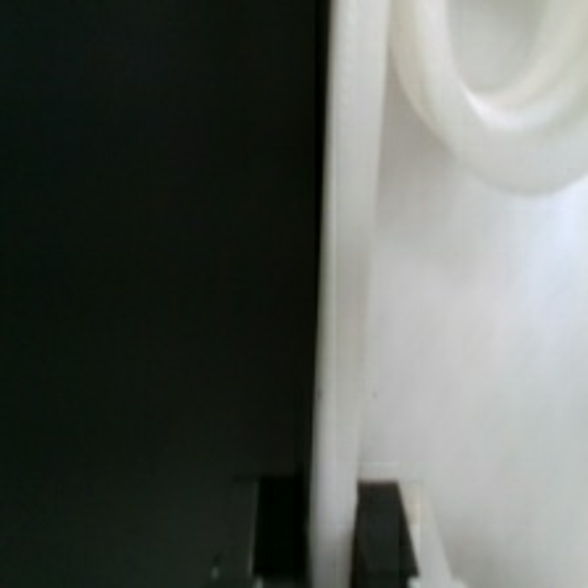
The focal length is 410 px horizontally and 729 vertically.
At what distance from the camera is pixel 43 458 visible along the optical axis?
139mm

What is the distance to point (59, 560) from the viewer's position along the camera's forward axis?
0.483 ft

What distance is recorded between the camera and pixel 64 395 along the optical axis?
0.133 meters

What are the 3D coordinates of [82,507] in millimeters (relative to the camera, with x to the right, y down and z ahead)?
(-73, 42, 141)

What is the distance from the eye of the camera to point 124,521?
0.140 m

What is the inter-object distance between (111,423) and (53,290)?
0.029m

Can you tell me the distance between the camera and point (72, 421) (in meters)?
0.135

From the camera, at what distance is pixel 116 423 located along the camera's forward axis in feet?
0.437

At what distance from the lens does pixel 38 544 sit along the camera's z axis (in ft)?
0.482

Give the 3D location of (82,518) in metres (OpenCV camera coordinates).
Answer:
(-0.074, 0.044, 0.142)

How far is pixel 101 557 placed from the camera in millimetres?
145

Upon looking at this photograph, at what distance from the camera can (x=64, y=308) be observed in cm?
12.7

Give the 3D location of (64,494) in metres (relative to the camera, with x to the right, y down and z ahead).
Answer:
(-0.079, 0.039, 0.141)
